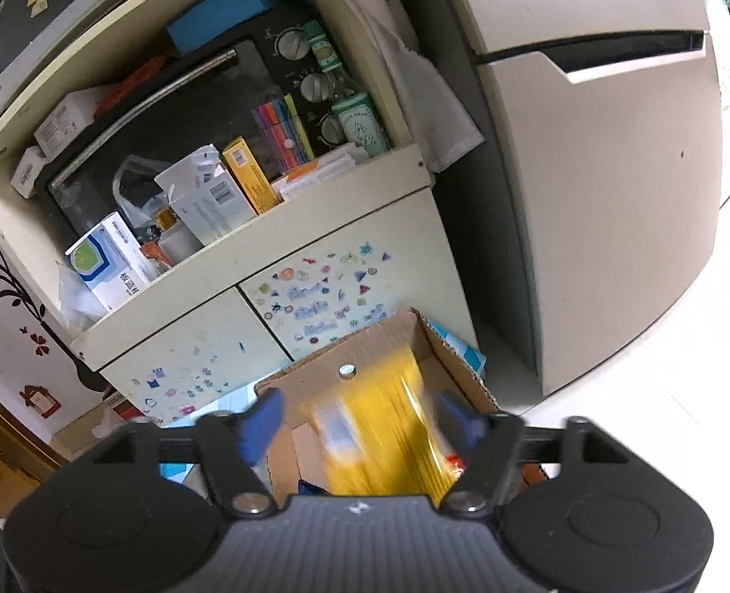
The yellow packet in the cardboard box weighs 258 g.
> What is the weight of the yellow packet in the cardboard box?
258 g
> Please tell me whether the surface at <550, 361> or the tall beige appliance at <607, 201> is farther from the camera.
surface at <550, 361>
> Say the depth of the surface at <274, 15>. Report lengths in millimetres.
344
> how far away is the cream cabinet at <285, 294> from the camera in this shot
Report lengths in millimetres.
449
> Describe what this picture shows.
A tilted view past a black gripper shows an open cardboard box with a yellow packet in it, in front of a cream cabinet covered with small stickers and holding a black oven and various boxes, with a beige fridge to the right.
